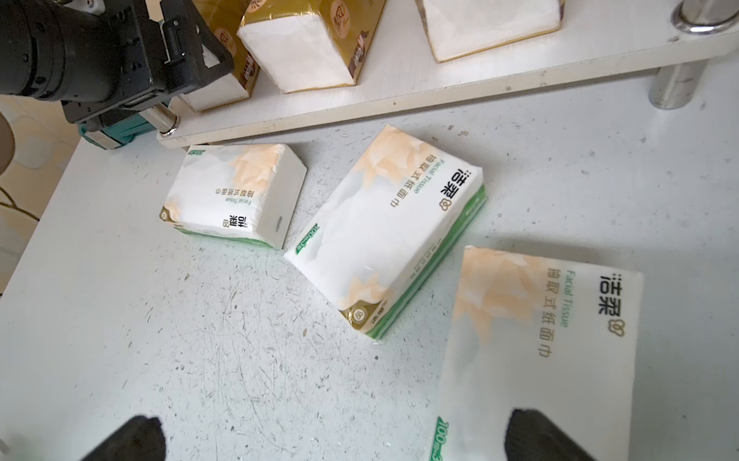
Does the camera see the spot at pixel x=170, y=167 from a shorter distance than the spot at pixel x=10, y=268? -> Yes
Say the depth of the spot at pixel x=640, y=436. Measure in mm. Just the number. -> 223
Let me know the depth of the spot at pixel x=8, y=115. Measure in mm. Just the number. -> 559
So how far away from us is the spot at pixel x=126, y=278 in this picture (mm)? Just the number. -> 417
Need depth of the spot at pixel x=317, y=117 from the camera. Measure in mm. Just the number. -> 321
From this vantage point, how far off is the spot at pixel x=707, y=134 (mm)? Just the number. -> 277
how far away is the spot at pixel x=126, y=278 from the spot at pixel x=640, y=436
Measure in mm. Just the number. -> 500
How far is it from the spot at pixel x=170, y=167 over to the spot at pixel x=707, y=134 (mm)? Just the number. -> 550
